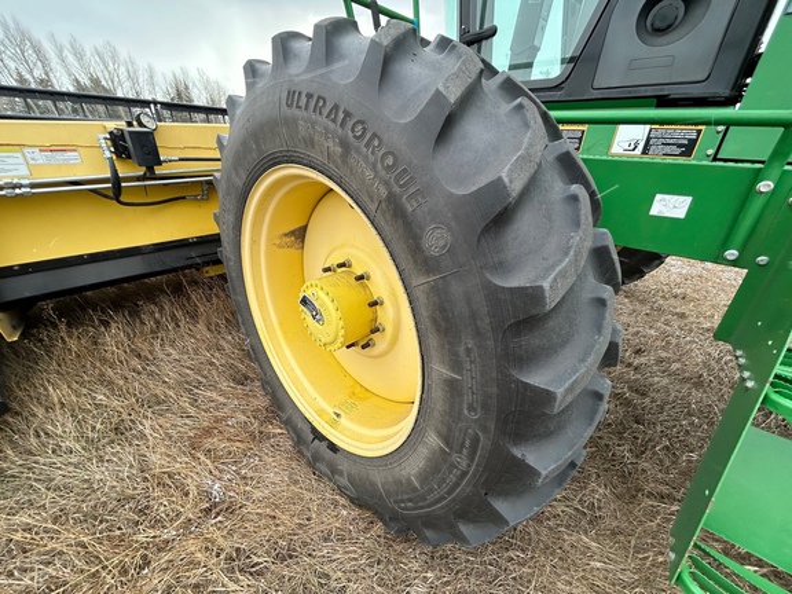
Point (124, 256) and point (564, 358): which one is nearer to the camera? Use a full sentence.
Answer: Comparing point (124, 256) and point (564, 358), the smaller distance from the camera belongs to point (564, 358).
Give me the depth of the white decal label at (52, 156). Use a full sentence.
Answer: The depth of the white decal label at (52, 156) is 1.7 m.
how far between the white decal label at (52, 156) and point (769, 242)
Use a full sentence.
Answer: The Euclidean distance from the white decal label at (52, 156) to point (769, 242) measures 2.2 m.
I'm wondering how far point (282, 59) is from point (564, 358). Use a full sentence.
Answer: Point (564, 358) and point (282, 59) are 1.0 m apart.
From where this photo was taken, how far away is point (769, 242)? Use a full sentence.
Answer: From the lens, point (769, 242) is about 1.0 m away.
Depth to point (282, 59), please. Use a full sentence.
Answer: The camera is separated from point (282, 59) by 1.2 m.
